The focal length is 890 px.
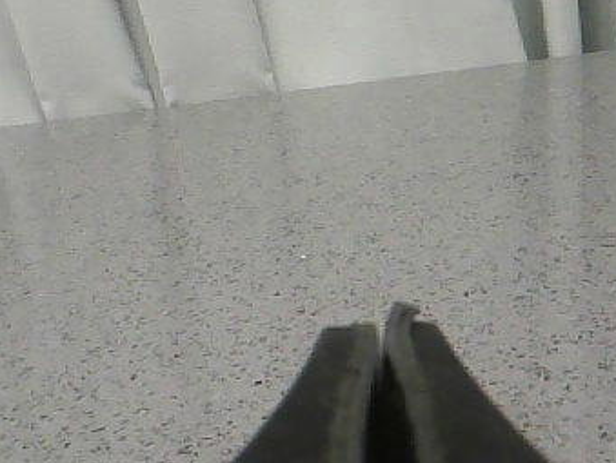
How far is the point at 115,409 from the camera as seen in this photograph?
313 mm

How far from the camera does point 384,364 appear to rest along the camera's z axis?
11.1 cm

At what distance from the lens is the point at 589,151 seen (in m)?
0.468

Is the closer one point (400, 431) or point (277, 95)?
point (400, 431)

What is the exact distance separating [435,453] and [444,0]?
0.607 m

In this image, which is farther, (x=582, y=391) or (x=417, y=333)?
(x=582, y=391)

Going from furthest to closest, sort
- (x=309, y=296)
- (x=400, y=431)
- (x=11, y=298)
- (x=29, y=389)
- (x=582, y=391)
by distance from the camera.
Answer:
(x=11, y=298), (x=309, y=296), (x=29, y=389), (x=582, y=391), (x=400, y=431)

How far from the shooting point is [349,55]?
2.228 ft

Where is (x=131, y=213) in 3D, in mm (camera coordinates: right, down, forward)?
(-95, -10, 491)

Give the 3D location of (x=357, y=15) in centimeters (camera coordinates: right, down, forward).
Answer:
(3.7, -16.4, 66.6)

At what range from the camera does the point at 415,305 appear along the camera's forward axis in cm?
34.3

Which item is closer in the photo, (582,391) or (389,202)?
(582,391)

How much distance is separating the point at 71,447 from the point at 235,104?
16.46 inches

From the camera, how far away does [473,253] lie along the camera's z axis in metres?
0.378

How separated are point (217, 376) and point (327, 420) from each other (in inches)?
9.21

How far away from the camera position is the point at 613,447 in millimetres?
249

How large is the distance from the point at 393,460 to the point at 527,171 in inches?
14.71

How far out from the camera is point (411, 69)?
2.223ft

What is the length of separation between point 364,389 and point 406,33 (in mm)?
594

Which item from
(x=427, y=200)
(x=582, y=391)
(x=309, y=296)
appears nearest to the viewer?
(x=582, y=391)

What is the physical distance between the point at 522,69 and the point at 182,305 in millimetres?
375

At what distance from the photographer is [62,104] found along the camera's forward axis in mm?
703

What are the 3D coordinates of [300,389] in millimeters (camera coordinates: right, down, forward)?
(-1, 17, 99)
